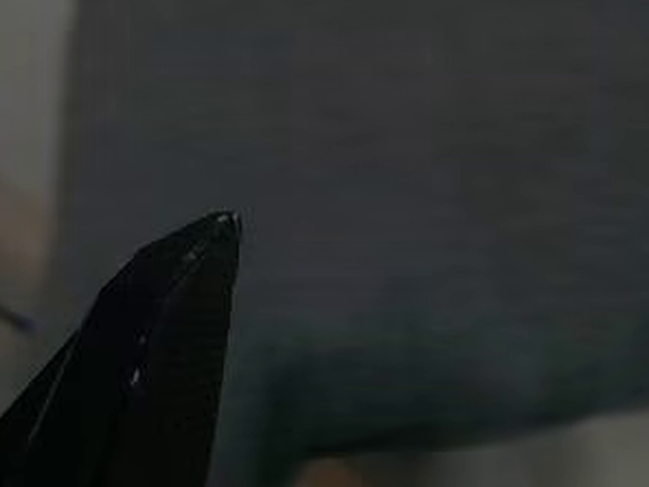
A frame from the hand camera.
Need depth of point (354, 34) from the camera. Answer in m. About 0.305 m.
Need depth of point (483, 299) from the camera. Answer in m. About 0.263 m.
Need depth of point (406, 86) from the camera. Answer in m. About 0.289 m.
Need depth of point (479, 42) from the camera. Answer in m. About 0.288 m.
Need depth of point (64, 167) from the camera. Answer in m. About 0.351 m.
